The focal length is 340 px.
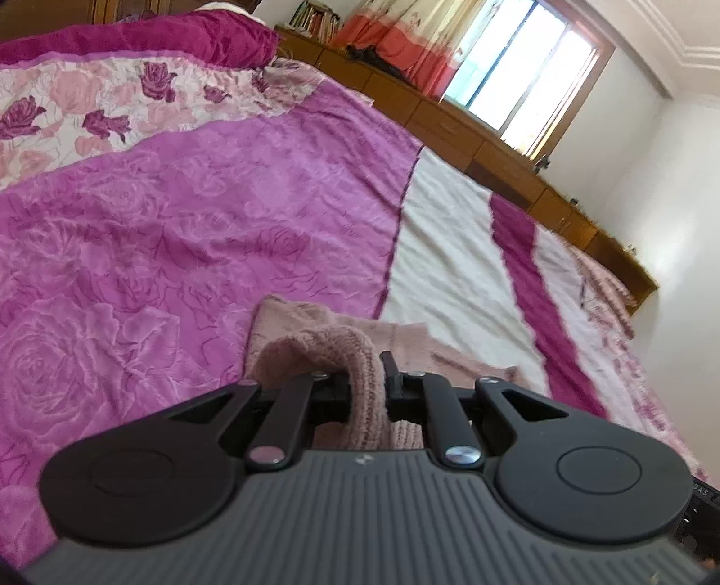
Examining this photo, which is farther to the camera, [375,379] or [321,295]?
[321,295]

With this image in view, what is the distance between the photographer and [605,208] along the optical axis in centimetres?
254.0

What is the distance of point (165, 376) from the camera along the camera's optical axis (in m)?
0.18

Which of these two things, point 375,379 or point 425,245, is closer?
point 375,379

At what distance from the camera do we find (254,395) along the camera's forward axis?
86mm

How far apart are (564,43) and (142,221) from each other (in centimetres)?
335.7

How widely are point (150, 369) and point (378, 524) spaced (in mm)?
199

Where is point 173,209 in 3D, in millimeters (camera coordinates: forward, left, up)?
(321, 211, 74)

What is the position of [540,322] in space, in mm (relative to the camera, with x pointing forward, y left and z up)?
(612, -356, -95)

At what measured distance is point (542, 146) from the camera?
2493mm

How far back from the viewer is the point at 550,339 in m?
0.57

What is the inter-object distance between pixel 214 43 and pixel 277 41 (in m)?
0.43

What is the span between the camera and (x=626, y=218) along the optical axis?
88.11 inches

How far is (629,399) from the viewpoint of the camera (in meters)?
0.56

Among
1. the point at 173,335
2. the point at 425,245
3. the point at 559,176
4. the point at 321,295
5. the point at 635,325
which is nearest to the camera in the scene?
the point at 173,335

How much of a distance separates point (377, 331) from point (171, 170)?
333 millimetres

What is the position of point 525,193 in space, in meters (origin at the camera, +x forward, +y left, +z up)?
(2.301, -1.227, 0.633)

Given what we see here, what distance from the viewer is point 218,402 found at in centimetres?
8.3

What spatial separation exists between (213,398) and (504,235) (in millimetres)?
988

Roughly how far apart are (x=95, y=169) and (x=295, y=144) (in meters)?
0.47

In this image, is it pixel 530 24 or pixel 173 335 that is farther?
pixel 530 24

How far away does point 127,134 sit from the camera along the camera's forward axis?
37.5cm

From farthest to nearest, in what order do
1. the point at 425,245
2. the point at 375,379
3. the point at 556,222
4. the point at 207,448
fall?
1. the point at 556,222
2. the point at 425,245
3. the point at 375,379
4. the point at 207,448
